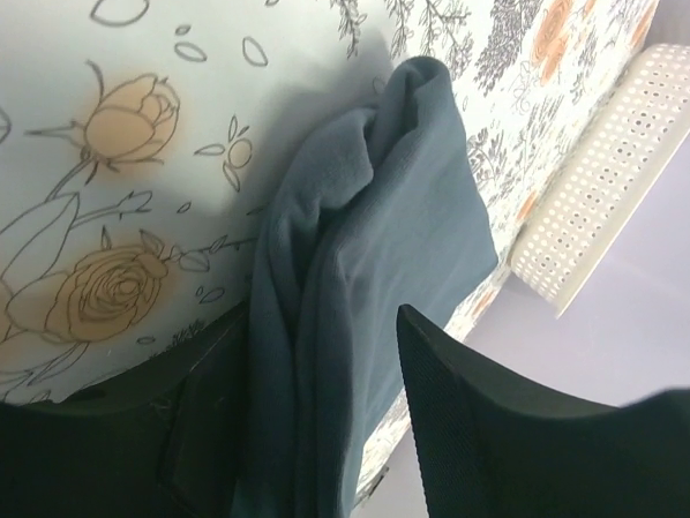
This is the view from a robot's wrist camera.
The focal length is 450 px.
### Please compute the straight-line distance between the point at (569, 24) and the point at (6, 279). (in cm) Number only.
29.7

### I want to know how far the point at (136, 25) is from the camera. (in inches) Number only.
2.9

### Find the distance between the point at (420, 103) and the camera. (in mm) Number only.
134

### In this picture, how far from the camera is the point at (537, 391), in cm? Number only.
8.0

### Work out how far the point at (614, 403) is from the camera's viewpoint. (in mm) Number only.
683

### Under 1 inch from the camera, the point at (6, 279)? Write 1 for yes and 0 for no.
0

